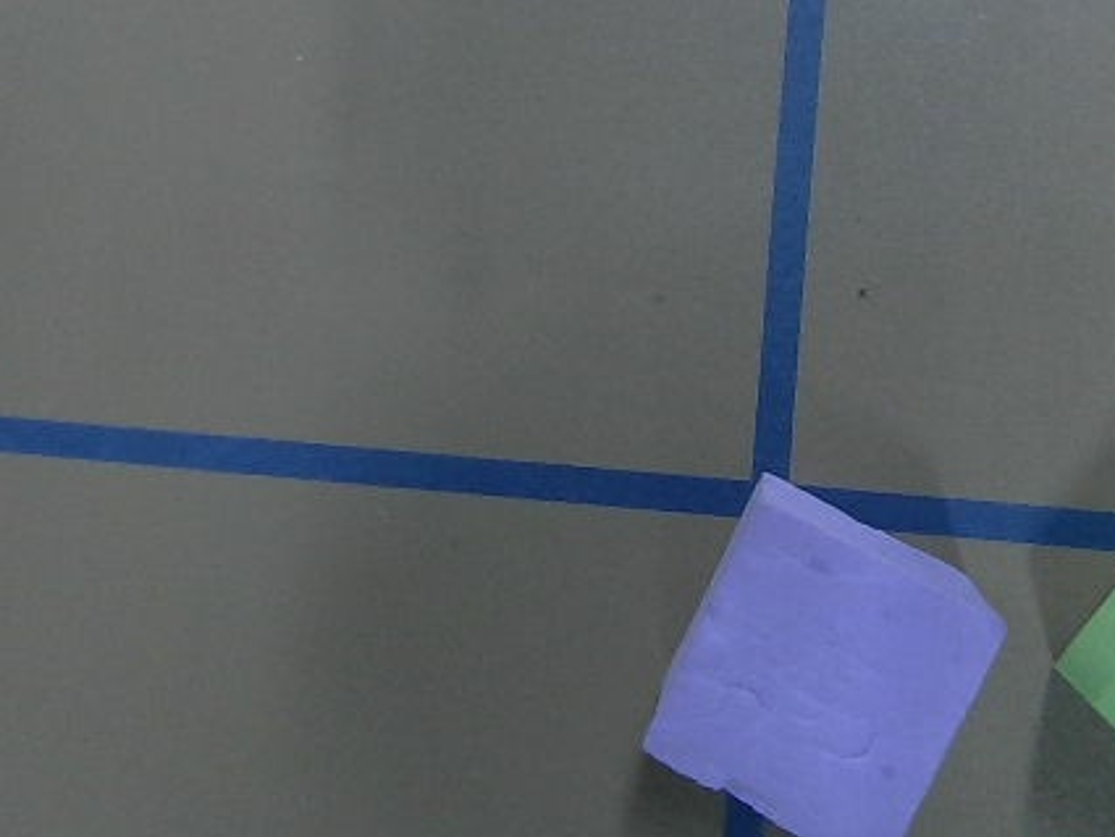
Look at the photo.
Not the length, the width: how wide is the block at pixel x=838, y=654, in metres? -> Somewhere near 0.06 m.
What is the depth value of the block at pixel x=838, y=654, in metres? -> Roughly 0.26 m.
